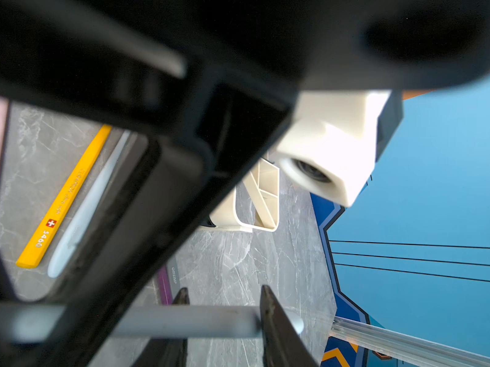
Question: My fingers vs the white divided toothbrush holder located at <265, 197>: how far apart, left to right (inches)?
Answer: 1.8 inches right

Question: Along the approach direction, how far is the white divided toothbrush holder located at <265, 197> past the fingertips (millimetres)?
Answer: ~139 millimetres

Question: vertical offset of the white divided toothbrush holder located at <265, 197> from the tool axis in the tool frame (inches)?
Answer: 1.3 inches down

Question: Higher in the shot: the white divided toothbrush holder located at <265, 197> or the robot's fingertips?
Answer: the white divided toothbrush holder located at <265, 197>

